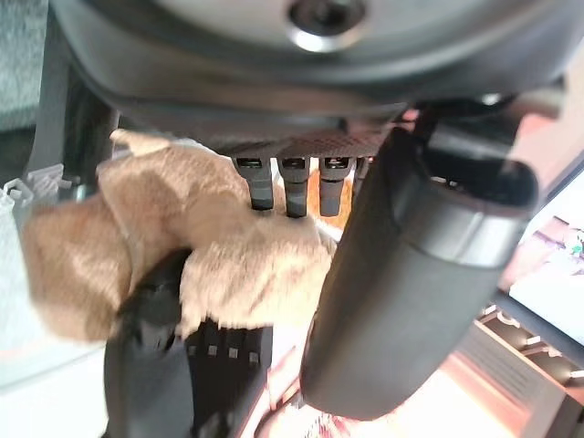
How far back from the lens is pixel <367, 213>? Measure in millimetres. Around 63 millimetres.
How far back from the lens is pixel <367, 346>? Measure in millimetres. Around 69 millimetres.
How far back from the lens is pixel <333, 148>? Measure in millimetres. Around 81 millimetres.
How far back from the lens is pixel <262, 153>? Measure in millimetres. Around 92 millimetres.
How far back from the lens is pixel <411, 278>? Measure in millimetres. Around 57 millimetres.
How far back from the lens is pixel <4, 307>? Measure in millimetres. Around 260 millimetres.
